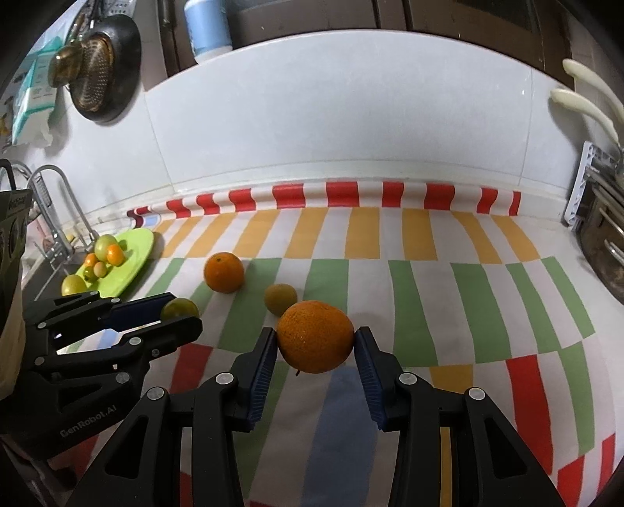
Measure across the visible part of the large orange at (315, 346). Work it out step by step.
True span ≈ 3.6 cm
Edges: (315, 300), (315, 373)
Apparent span = 373 - 300 = 73 px
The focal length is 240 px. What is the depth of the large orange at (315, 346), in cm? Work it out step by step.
Distance from the camera = focal length · true span / apparent span = 240 · 3.6 / 73 = 11.8 cm
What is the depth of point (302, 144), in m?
0.297
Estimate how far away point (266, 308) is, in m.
0.212
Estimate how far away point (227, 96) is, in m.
0.253
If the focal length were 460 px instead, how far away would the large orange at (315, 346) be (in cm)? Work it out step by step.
Distance from the camera = focal length · true span / apparent span = 460 · 3.6 / 73 = 22.7 cm
